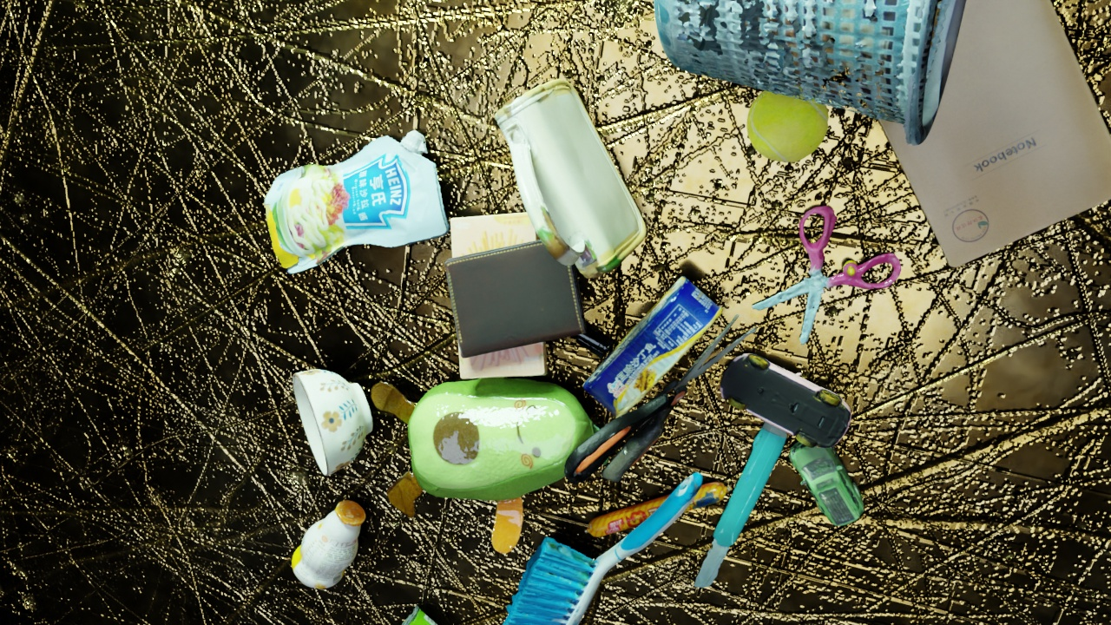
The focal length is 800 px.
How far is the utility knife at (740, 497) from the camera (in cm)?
80.4
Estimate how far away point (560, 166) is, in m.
0.641
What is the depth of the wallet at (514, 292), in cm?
74.4
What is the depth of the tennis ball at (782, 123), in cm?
66.5
